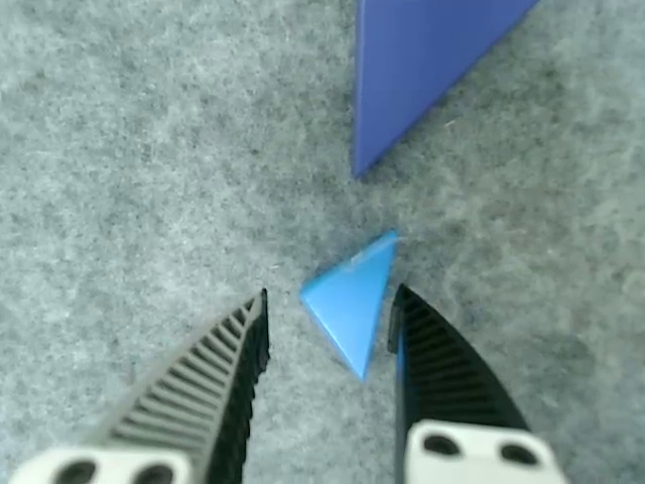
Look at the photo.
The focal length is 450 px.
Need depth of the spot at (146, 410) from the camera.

about 3.2in

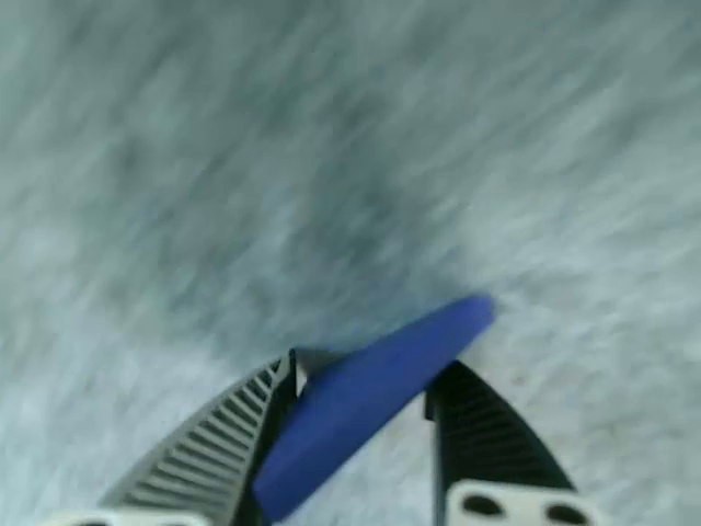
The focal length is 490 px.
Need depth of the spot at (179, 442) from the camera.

about 3.4in

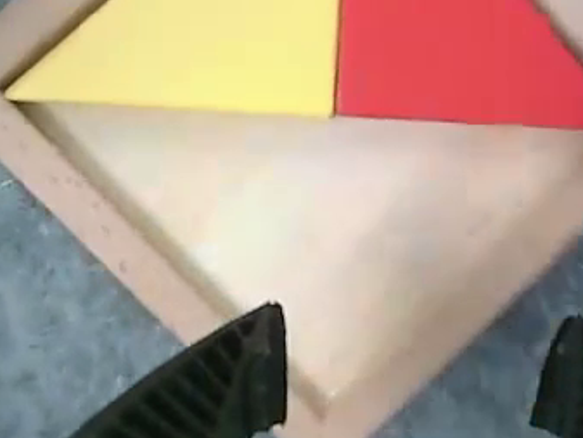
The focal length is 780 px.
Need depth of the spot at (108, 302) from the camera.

about 7.1in

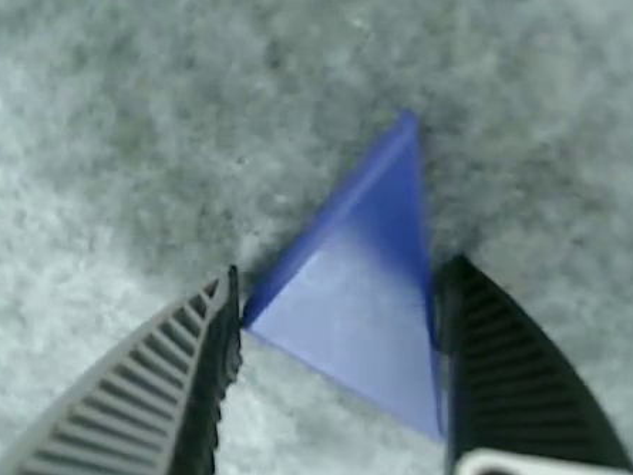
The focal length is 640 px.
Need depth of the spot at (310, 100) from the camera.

about 4.2in

